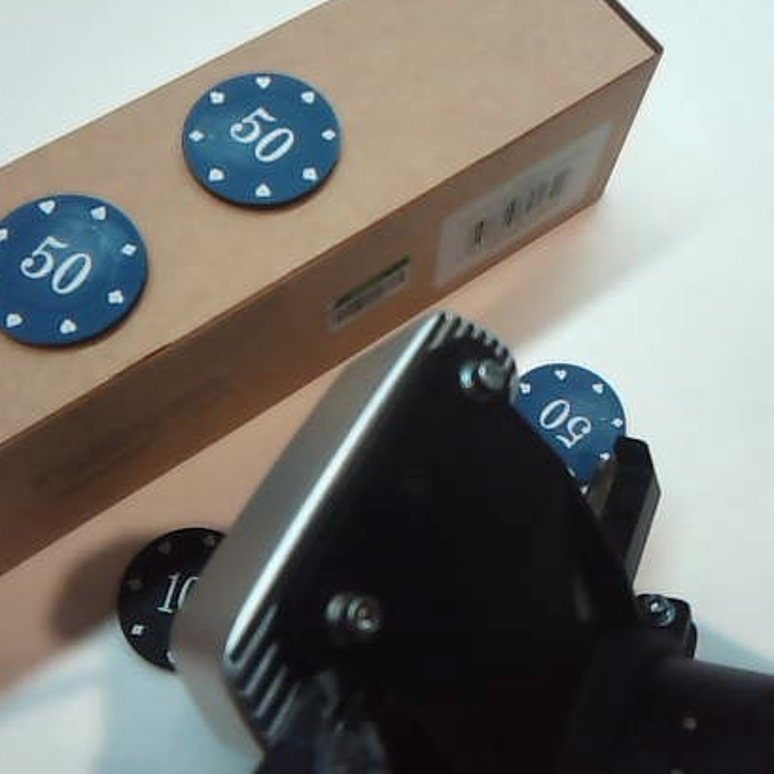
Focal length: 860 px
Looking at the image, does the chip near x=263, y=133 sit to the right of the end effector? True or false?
False.
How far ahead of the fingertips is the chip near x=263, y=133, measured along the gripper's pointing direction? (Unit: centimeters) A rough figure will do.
15cm ahead.
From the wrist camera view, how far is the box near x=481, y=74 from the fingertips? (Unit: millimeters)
181mm.
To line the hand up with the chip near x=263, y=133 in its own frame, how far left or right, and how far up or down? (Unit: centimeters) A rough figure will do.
It's 3cm left and 3cm up.
